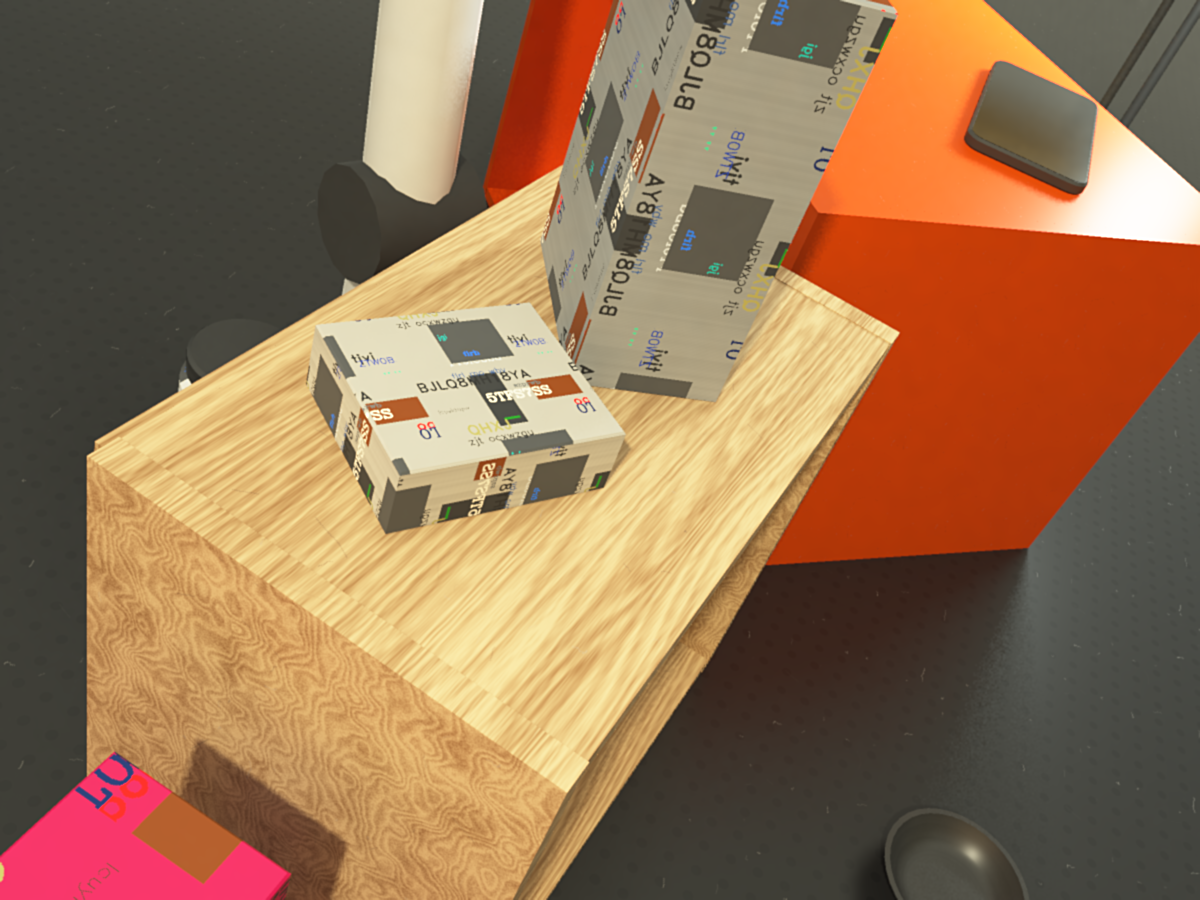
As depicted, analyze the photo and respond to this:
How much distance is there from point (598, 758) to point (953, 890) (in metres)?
0.21

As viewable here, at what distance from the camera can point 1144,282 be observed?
685mm

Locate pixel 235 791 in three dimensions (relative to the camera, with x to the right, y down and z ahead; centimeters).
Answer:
(-12.8, 11.9, 40.9)

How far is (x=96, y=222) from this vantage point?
0.83 m

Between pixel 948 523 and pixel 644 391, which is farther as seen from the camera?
pixel 948 523

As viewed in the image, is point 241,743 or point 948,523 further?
point 948,523

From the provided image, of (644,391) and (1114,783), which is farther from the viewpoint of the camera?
(1114,783)

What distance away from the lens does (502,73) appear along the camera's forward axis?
1.19 meters

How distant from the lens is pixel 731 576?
0.65 metres

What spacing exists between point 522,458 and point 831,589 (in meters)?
0.46

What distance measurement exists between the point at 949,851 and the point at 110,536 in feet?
1.59

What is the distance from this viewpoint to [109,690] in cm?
41.9

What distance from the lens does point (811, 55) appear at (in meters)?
0.36

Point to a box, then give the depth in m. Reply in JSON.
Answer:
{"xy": [459, 413], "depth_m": 0.371}

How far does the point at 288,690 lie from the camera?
0.36m

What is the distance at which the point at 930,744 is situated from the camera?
2.316 feet

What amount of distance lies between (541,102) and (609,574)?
67.1 cm

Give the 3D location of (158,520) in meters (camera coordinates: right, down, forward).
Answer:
(-0.131, 0.021, 0.348)
